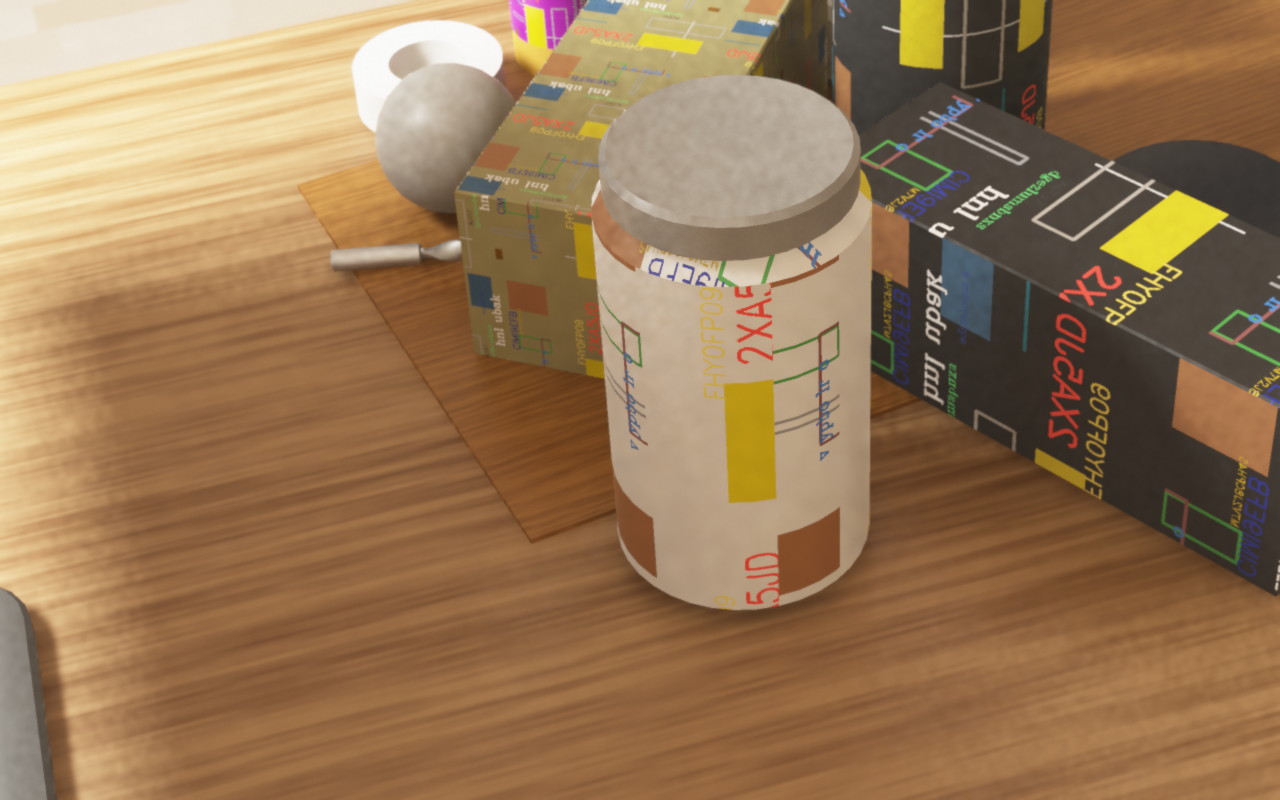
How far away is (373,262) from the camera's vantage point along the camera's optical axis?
36.19 inches

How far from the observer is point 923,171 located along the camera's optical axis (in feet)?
2.707

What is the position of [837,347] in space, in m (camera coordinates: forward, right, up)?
(0.717, 0.057, 0.015)

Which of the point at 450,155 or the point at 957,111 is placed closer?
the point at 957,111

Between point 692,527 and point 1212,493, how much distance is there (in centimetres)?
16.2

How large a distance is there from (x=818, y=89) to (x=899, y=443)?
0.197 m

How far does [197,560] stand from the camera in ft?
2.665

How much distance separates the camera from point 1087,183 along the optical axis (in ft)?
2.674

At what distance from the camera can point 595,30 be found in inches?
35.72

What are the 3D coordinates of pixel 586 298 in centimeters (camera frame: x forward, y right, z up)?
(84.6, -1.8, 3.5)

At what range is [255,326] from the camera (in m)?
0.905

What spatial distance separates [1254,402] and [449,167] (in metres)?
0.321

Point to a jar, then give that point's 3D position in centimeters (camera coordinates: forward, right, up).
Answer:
[736,338], at (69.9, 2.7, 1.7)

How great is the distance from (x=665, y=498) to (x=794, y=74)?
0.249 metres

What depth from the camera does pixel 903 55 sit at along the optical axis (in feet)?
2.864

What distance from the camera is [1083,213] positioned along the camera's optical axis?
803 mm

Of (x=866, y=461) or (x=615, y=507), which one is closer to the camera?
(x=866, y=461)

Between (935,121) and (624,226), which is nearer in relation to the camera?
(624,226)
